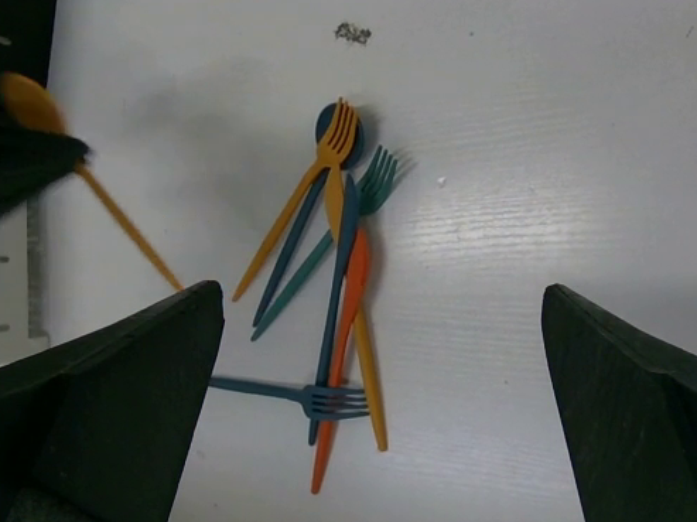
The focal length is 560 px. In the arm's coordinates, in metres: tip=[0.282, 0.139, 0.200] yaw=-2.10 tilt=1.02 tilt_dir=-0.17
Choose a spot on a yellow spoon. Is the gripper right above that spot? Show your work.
Yellow spoon: pixel (38, 115)
Going straight down, the gripper lands at: (556, 276)
Offset right in the image ≈ -0.271 m
Offset up in the image ≈ 0.094 m
Image right, in the arm's axes = (cos(yaw), sin(yaw)) = (cos(-2.10), sin(-2.10)) = (-0.505, -0.863)
Image up, in the arm's axes = (-sin(yaw), cos(yaw)) = (0.863, -0.505)
Move = offset right × image right + offset up × image up = -0.271 × (-0.505, -0.863) + 0.094 × (0.863, -0.505) = (0.218, 0.186) m
New position = tip + move = (0.282, 0.139) + (0.218, 0.186) = (0.500, 0.325) m
Length of the move = √(0.218² + 0.186²) = 0.287 m
Lined up (within 0.02 m)? 0.287 ≥ 0.02, so no
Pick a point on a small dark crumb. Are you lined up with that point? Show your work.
Small dark crumb: pixel (349, 31)
Going straight down, the gripper lands at: (556, 276)
Offset right in the image ≈ -0.136 m
Offset up in the image ≈ 0.163 m
Image right, in the arm's axes = (cos(yaw), sin(yaw)) = (cos(-2.10), sin(-2.10)) = (-0.505, -0.863)
Image up, in the arm's axes = (-sin(yaw), cos(yaw)) = (0.863, -0.505)
Move = offset right × image right + offset up × image up = -0.136 × (-0.505, -0.863) + 0.163 × (0.863, -0.505) = (0.209, 0.035) m
New position = tip + move = (0.282, 0.139) + (0.209, 0.035) = (0.491, 0.174) m
Length of the move = √(0.209² + 0.035²) = 0.212 m
Lined up (within 0.02 m)? 0.212 ≥ 0.02, so no
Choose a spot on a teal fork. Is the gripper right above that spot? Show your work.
Teal fork: pixel (375, 186)
Going straight down, the gripper lands at: (556, 276)
Offset right in the image ≈ -0.114 m
Offset up in the image ≈ 0.056 m
Image right, in the arm's axes = (cos(yaw), sin(yaw)) = (cos(-2.10), sin(-2.10)) = (-0.505, -0.863)
Image up, in the arm's axes = (-sin(yaw), cos(yaw)) = (0.863, -0.505)
Move = offset right × image right + offset up × image up = -0.114 × (-0.505, -0.863) + 0.056 × (0.863, -0.505) = (0.106, 0.070) m
New position = tip + move = (0.282, 0.139) + (0.106, 0.070) = (0.388, 0.209) m
Length of the move = √(0.106² + 0.070²) = 0.127 m
Lined up (within 0.02 m)? 0.127 ≥ 0.02, so no
